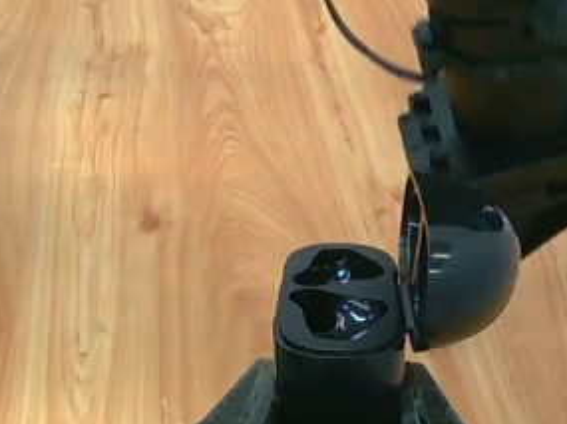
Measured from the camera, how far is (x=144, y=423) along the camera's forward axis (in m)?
0.363

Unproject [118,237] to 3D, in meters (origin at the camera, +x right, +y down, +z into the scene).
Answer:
(-0.092, 0.015, 0.453)

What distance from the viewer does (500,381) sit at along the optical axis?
0.400m

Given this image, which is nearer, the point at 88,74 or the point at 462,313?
the point at 462,313

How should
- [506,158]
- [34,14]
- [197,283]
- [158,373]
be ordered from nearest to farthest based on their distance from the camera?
[506,158] < [158,373] < [197,283] < [34,14]

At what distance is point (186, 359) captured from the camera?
15.49 inches

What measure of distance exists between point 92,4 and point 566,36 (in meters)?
0.472

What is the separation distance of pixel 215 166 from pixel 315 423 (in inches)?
15.88

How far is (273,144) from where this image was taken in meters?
0.536

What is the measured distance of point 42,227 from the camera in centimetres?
45.4

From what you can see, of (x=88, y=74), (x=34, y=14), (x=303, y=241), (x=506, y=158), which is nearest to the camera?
(x=506, y=158)

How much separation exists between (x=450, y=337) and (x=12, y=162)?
427 mm

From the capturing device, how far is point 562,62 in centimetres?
25.4

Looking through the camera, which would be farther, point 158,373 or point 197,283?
point 197,283

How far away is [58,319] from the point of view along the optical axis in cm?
40.5

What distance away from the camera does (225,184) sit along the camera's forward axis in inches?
19.67

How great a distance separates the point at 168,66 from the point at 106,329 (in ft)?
0.824

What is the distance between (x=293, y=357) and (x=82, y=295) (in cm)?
32.6

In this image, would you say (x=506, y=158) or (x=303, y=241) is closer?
(x=506, y=158)

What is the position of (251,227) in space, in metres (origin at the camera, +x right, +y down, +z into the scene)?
(-0.018, 0.010, 0.472)

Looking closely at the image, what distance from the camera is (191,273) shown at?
438 mm

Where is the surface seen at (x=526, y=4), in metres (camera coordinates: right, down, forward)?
(0.077, -0.066, 0.244)

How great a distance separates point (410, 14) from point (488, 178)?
45.2 centimetres
